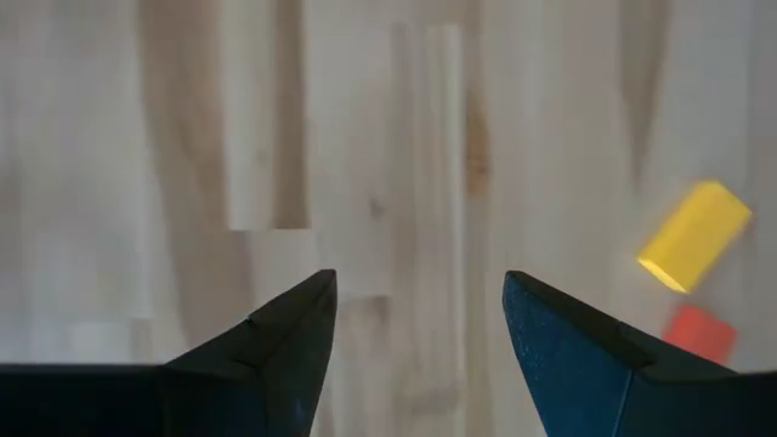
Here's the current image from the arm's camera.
**Question:** So how far away from us is the yellow block located at x=693, y=237 in this picture?
**Answer:** about 222 millimetres

**Question:** Left or right: where is the yellow block located at x=693, y=237 relative to the jaws?
**Answer:** right

